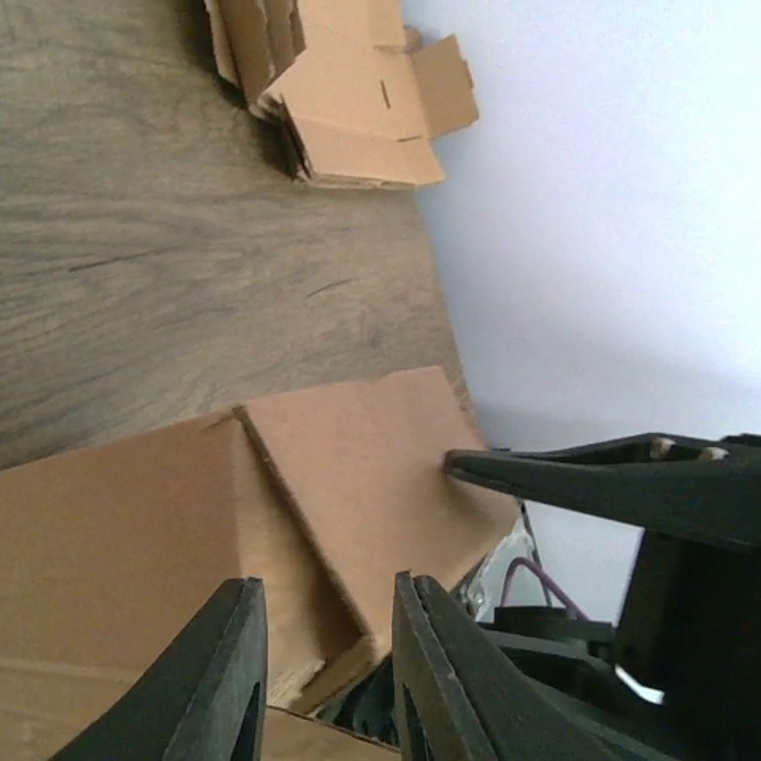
Measured at the fingertips, my distance to the box located at column 43, row 577 is 7.5 cm.
